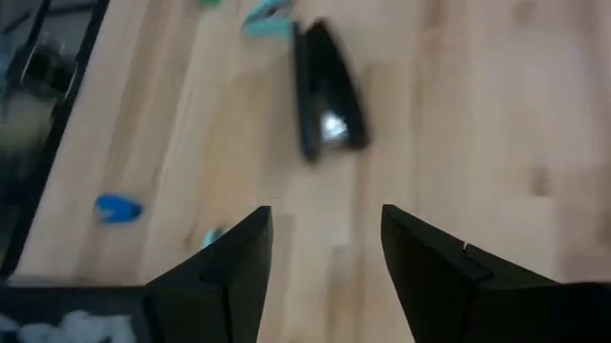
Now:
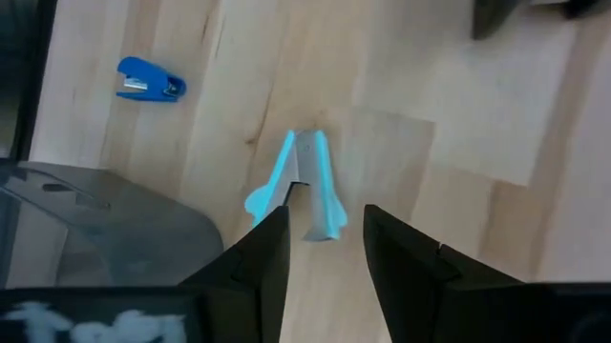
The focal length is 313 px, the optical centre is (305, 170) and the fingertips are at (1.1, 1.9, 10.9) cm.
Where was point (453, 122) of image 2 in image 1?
[305, 214]
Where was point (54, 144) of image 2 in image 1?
[39, 260]
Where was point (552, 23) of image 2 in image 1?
[345, 154]
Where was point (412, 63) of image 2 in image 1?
[278, 182]
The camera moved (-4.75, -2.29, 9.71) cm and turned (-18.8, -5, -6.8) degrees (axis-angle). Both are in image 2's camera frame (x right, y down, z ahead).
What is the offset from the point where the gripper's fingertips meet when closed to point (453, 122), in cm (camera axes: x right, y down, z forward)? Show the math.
Match in image 1: (305, 214)
Lens distortion: small
Without the rotation = (305, 214) rotated by (18.8, 5, 6.8) degrees = (334, 112)
Parallax in x = 334 - 453 = -119 px
Pixels from centre = 334 - 305 = 29 px
Depth = (focal length * move right - pixels from centre * move ahead) / parallax = (313 * (-4.75) - 29 * 9.71) / (-119) = (-1486.75 - 281.59) / (-119) = -1768.34 / (-119) = 14.9 cm
Right of the camera = (x - centre x) * depth / focal length = (453 - 305) * 14.9 / 313 = 7.0 cm
Down from the camera = (y - centre y) * depth / focal length = (122 - 170) * 14.9 / 313 = -2.3 cm
Offset = (right, down, depth) - fingertips = (7.0, -2.3, 14.9) - (1.1, 1.9, 10.9) = (5.9, -4.2, 4.0) cm
Between the fingers? no
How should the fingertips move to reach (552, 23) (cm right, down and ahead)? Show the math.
Match in image 1: (345, 154)
Lens distortion: small
Without the rotation = (345, 154) rotated by (18.8, 5, 6.8) degrees = (386, 52)
Parallax in x = 386 - 552 = -166 px
Pixels from centre = 386 - 305 = 81 px
Depth = (focal length * move right - pixels from centre * move ahead) / parallax = (313 * (-4.75) - 81 * 9.71) / (-166) = (-1486.75 - 786.51) / (-166) = -2273.26 / (-166) = 13.7 cm
Right of the camera: about 11.0 cm
Down from the camera: about -6.5 cm
Offset = (right, down, depth) - fingertips = (11.0, -6.5, 13.7) - (1.1, 1.9, 10.9) = (9.9, -8.4, 2.8) cm
Between the fingers? no
